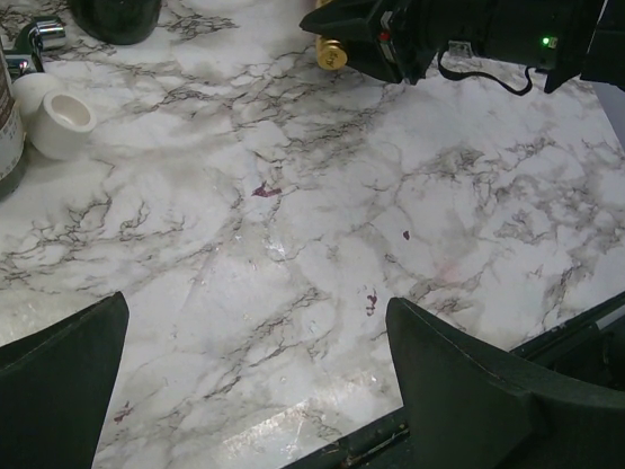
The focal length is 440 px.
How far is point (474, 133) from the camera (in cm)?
51.2
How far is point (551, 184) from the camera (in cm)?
54.5
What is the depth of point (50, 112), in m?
0.27
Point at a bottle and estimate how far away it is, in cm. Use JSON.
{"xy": [116, 8], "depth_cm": 32.5}
